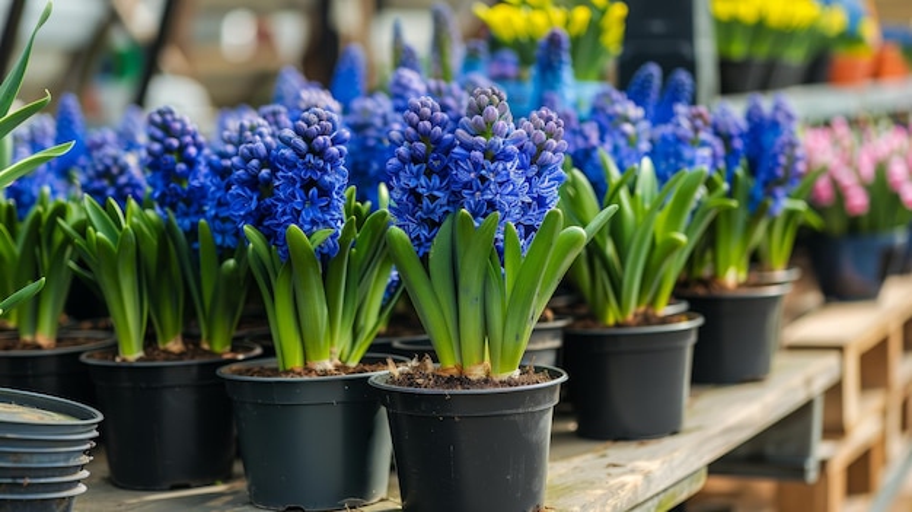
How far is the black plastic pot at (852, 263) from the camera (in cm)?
383.6
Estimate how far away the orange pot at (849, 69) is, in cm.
497.3
